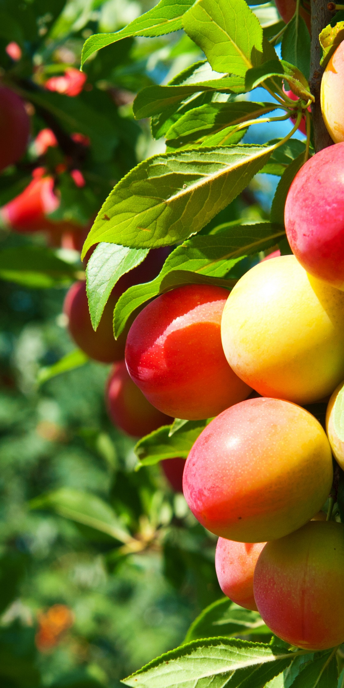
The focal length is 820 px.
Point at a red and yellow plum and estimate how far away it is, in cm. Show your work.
Pixel: (259, 471)
Edge pixels: (195, 515), (320, 426)
Size in the image = sqrt((320 - 195)^2 + (515 - 426)^2) = 153 px
Real size ≈ 3.3 cm
Distance = focal length * real size / size in the image = 820 * 3.3 / 153 = 17.7 cm
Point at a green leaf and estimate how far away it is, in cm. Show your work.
Pixel: (175, 195)
Edge pixels: (84, 244), (271, 148)
Size in the image = sqrt((271 - 84)^2 + (244 - 148)^2) = 210 px
Real size ≈ 4.9 cm
Distance = focal length * real size / size in the image = 820 * 4.9 / 210 = 19.1 cm
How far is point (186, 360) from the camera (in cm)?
19.9
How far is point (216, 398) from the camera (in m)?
0.20
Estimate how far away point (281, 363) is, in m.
0.18
